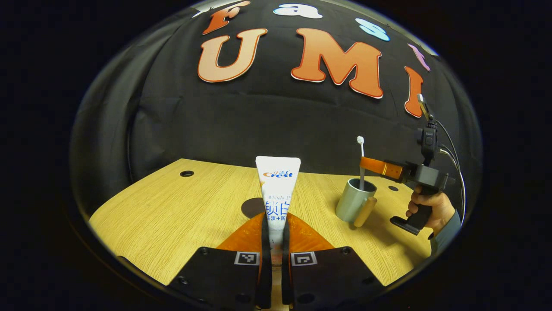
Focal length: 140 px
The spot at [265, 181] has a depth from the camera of 0.111 meters.
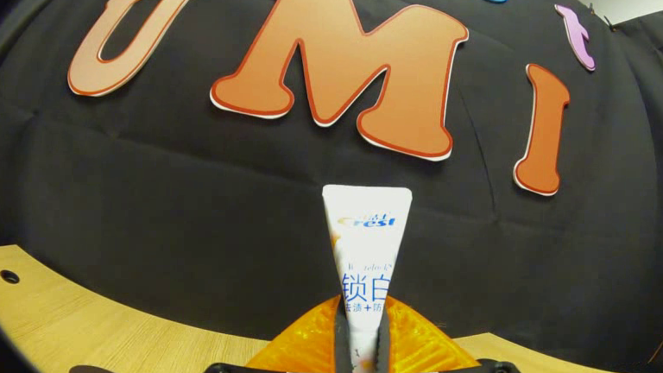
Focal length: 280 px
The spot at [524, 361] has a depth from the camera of 0.377 meters.
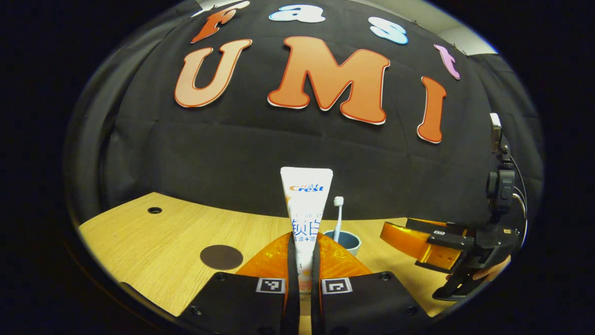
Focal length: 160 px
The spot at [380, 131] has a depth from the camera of 0.514 meters.
